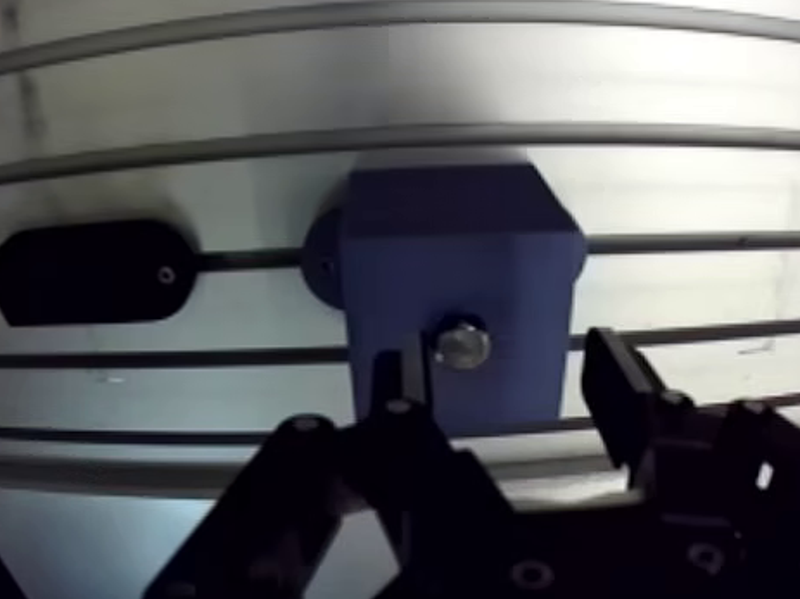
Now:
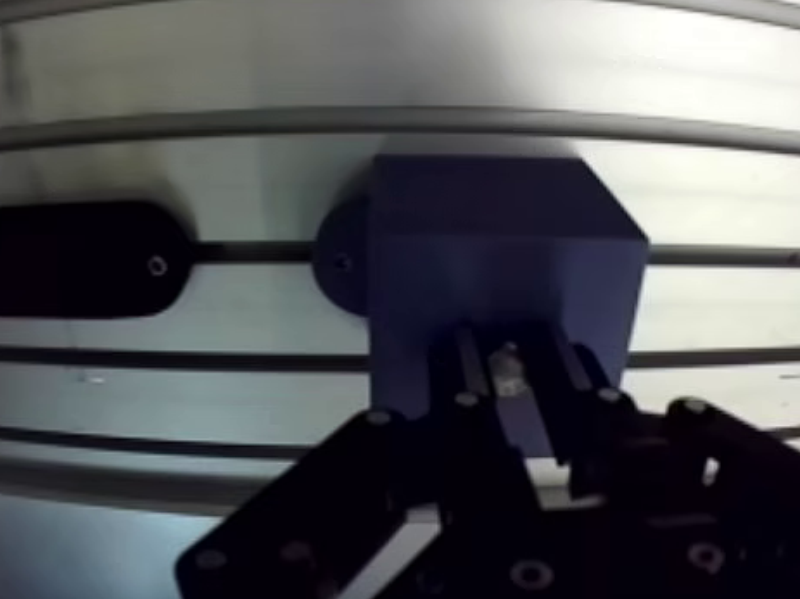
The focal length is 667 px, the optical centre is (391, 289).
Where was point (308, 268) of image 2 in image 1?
[298, 271]
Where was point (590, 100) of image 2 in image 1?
[537, 112]
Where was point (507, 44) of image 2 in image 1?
[460, 67]
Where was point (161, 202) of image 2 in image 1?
[167, 220]
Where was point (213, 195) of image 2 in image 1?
[213, 212]
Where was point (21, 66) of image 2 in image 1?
[39, 105]
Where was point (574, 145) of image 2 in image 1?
[526, 152]
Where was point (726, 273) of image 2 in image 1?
[676, 258]
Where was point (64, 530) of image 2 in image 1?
[90, 522]
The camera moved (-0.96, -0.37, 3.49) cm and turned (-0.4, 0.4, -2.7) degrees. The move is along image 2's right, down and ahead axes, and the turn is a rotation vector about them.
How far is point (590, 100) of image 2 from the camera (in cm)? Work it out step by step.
Match in image 1: (537, 112)
Lens distortion: too large to triangulate
Depth ≈ 21.6 cm
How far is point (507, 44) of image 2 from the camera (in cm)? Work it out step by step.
Match in image 1: (460, 67)
Lens distortion: too large to triangulate
Depth ≈ 20.8 cm
